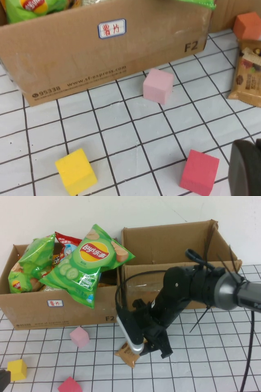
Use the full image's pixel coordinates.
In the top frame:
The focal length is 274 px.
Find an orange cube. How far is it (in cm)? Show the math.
Location: (248, 25)
Endpoints: (248, 39), (249, 12)
Size in pixels = sqrt((249 - 248)^2 + (39 - 12)^2) = 27 px
Real size: about 4.8 cm
Distance = focal length * real size / size in pixels = 274 * 4.8 / 27 = 48.7 cm
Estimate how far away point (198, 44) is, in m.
0.468
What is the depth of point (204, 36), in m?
0.456
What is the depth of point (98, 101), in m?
0.429
